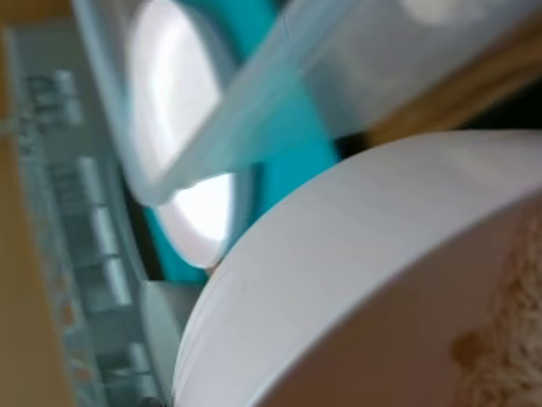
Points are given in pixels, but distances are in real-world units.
[request] How far is the spot at pixel (79, 135) to the spot at pixel (350, 378)?
[reply] around 17.9 inches
[request] How far is the spot at pixel (387, 244) to the spot at pixel (79, 188)?
[reply] around 18.8 inches
[request] How far is the spot at pixel (86, 251) to the spot at pixel (427, 56)?
[reply] around 15.2 inches
[request] Along the viewing direction, how far away is the spot at pixel (79, 188)?
[reply] around 19.8 inches
[request] Please tell me the depth of the spot at pixel (79, 135) as seen from the camera.
[reply] around 20.1 inches
